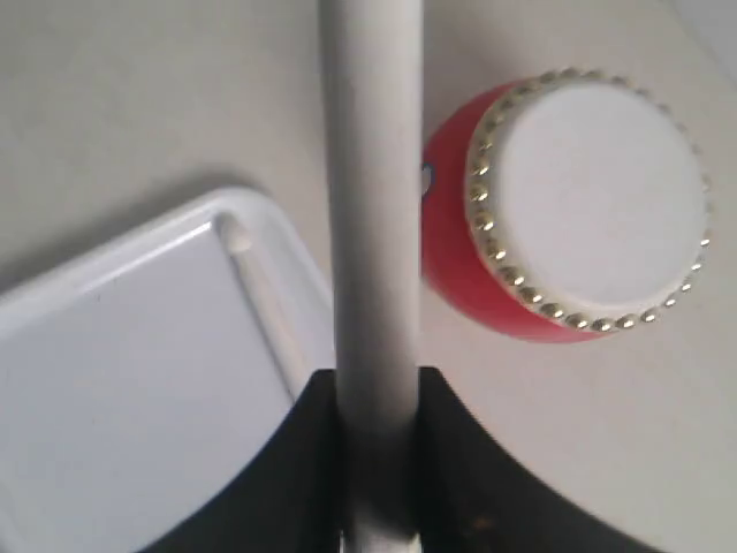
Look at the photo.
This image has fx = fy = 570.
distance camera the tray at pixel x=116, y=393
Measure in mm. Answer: Roughly 287 millimetres from the viewpoint.
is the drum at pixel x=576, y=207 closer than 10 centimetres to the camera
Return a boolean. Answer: False
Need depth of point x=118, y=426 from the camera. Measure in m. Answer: The camera is 0.285 metres from point x=118, y=426.
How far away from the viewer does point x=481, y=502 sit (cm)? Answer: 7.0 centimetres or so.
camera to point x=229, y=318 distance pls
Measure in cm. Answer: Point x=229, y=318 sits about 30.5 centimetres away.
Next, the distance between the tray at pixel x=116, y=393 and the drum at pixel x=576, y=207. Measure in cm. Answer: I get 23.8 centimetres.
